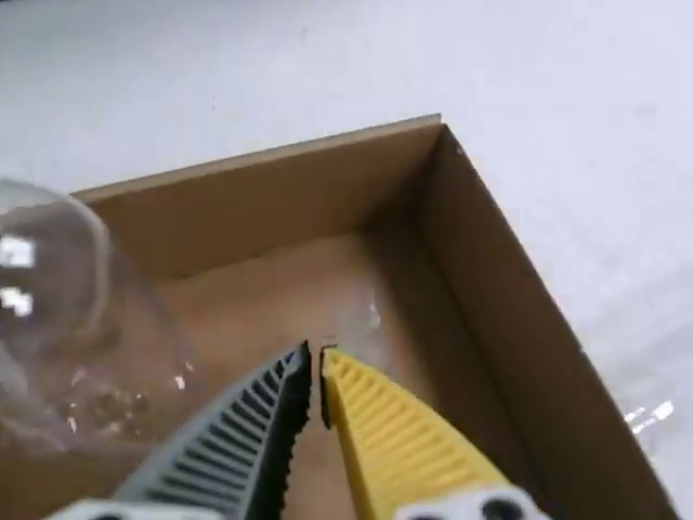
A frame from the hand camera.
The estimated depth of pixel <204, 267> from the camera is 19.9 cm.
The distance of the cardboard box near <272, 184> from pixel <204, 267> is about 5.2 cm.
In terms of distance to the camera, between the cardboard box near <272, 184> and pixel <343, 242> the larger belongs to pixel <343, 242>.
The camera is separated from pixel <133, 81> by 23.6 cm.
Of pixel <501, 35> and pixel <425, 367>, the one farther from the camera is pixel <501, 35>.
Between pixel <501, 35> and pixel <541, 74>, the distance is 3.3 cm.
From where the picture was taken, pixel <567, 63> is about 26.4 cm away.
The depth of pixel <541, 74> is 25.9 cm.
